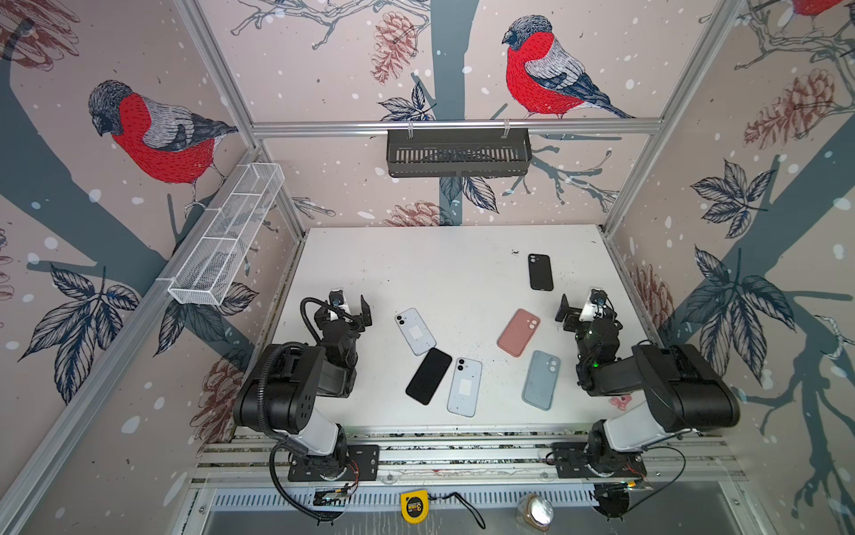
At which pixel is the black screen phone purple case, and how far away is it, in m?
(425, 382), 0.878 m
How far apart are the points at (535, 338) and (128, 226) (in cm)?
98.5
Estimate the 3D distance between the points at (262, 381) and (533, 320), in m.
0.762
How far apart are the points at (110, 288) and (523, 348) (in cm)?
91.9
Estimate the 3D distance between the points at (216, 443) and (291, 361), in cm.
52.0
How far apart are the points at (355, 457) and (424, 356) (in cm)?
28.9
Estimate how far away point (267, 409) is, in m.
0.451
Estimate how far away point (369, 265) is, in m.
1.115
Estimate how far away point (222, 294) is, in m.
0.686
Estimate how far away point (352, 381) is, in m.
0.723
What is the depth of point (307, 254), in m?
1.188
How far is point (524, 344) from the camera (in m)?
0.937
